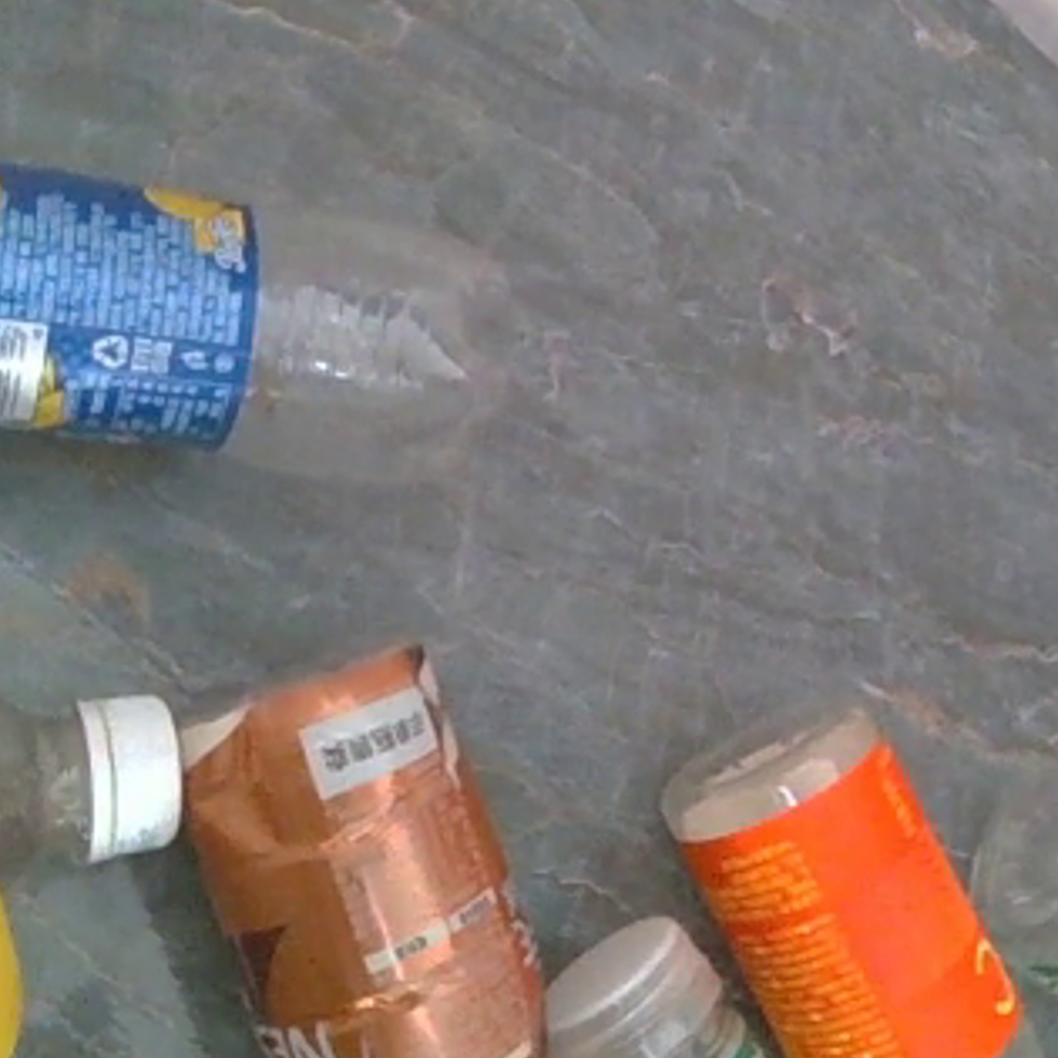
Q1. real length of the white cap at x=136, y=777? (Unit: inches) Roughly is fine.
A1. I'd say 1 in.

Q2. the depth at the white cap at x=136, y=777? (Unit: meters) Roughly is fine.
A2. It's roughly 0.25 m from the lens.

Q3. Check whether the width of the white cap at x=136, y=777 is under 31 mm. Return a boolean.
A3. True

